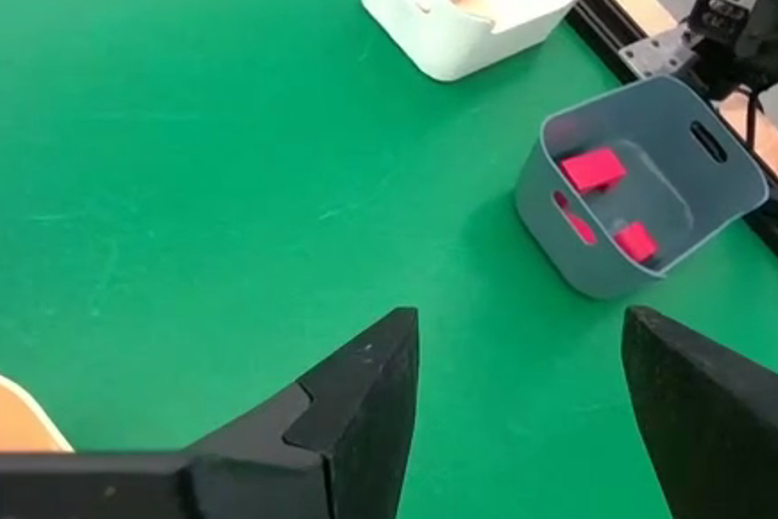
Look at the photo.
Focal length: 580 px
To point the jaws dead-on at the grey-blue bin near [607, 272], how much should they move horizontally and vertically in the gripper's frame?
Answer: Right 9.3 centimetres, down 11.2 centimetres
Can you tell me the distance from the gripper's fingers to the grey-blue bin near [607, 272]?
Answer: 33.2 centimetres
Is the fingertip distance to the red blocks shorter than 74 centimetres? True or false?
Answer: True
